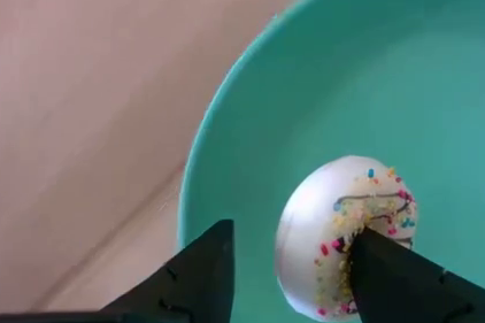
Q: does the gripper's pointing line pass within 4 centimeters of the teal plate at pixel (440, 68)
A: no
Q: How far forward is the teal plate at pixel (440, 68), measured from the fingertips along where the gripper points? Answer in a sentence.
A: The remaining forward travel before the fingers are even with the teal plate at pixel (440, 68) is 4.6 centimeters.
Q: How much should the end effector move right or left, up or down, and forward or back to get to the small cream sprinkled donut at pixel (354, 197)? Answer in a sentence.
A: Seen from the gripper's frame, the fingertips reach the small cream sprinkled donut at pixel (354, 197) by moving 1.4 centimeters right, 1.6 centimeters up and 0.6 centimeters back.
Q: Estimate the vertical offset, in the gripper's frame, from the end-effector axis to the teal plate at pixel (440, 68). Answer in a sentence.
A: For the arm to point straight at the teal plate at pixel (440, 68), its up/down shift in gripper coordinates is 4.5 centimeters up.
